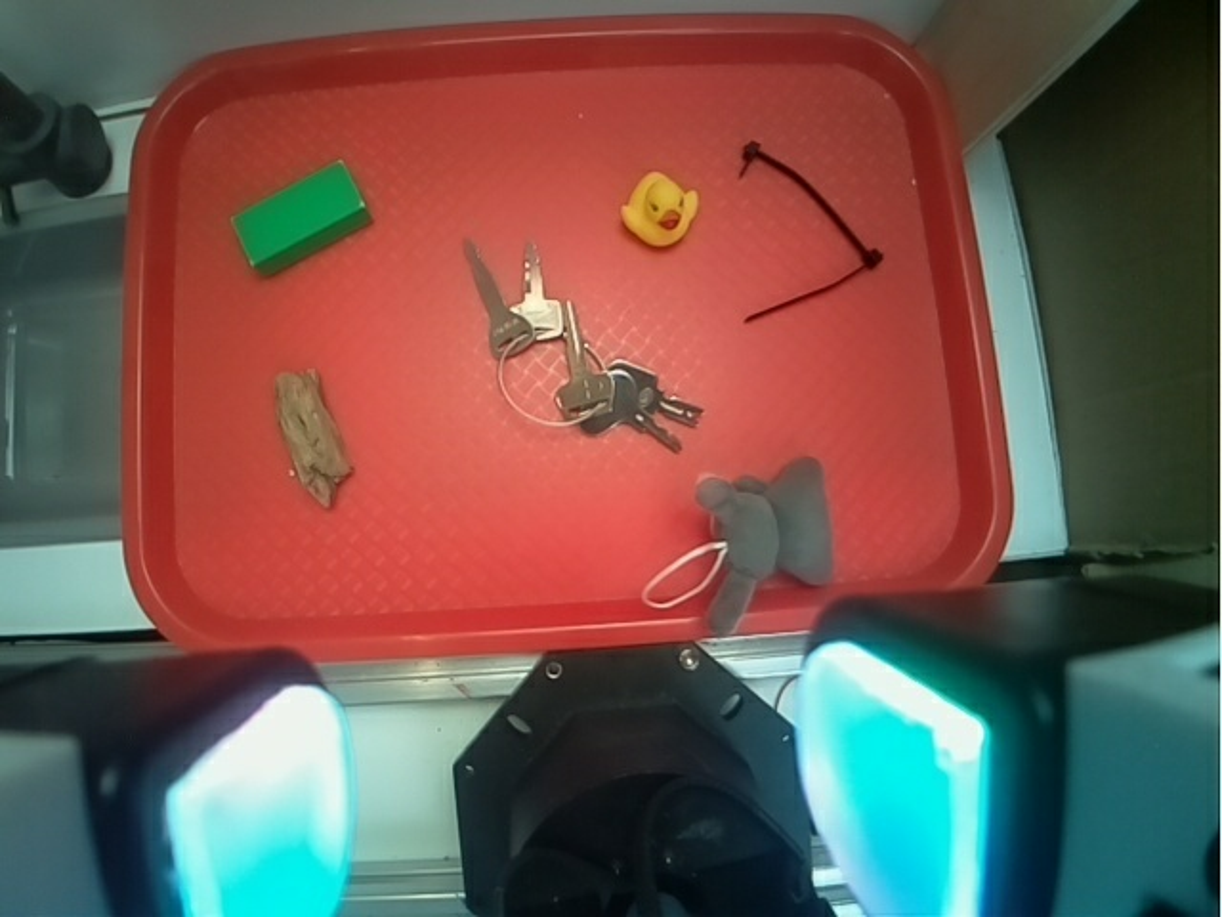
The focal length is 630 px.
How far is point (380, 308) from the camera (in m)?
0.290
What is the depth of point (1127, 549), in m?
0.270
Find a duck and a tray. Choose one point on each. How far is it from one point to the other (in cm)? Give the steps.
Duck: pixel (663, 207), depth ≈ 29.1 cm
Tray: pixel (170, 480), depth ≈ 27.9 cm
Gap in the image plane ≈ 25.9 cm
Depth gap = 29.1 - 27.9 = 1.2 cm
Straight-line distance = √(gap in the image plane² + depth gap²) = √(25.9² + 1.2²) = 25.9 cm
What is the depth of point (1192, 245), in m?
0.218
